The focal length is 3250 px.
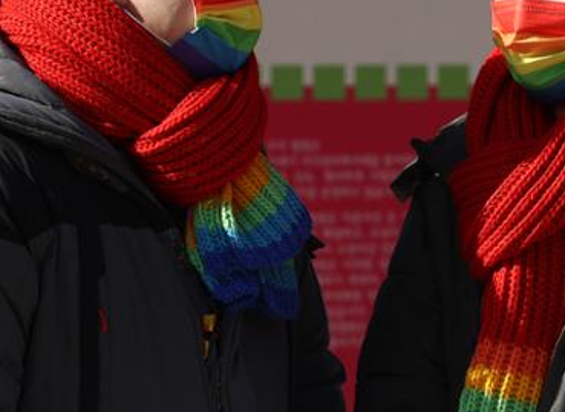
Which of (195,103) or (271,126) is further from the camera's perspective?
(271,126)

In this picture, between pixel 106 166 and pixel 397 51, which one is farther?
pixel 397 51

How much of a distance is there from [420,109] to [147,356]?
4.17 meters

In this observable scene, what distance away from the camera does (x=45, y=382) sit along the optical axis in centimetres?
458

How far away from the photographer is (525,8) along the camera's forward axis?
5149 millimetres

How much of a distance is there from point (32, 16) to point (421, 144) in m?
0.94

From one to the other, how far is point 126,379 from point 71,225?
237 millimetres

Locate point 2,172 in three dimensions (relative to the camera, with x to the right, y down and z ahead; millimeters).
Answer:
(-392, -47, 4555)

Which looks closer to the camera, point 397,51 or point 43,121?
point 43,121

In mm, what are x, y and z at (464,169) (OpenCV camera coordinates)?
(298, -60, 5315)

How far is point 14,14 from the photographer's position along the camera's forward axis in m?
4.89

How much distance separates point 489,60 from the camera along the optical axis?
18.2ft

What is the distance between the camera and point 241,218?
4.98 m

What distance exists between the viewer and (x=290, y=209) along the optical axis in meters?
5.13

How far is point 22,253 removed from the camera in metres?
4.51

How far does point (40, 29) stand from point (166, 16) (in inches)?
8.9

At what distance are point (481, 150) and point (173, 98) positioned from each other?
627mm

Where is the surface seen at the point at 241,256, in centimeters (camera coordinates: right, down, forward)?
(-6, 8, 487)

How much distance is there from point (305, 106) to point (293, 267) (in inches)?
141

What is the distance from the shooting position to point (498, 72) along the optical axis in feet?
18.0

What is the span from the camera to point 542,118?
538 cm
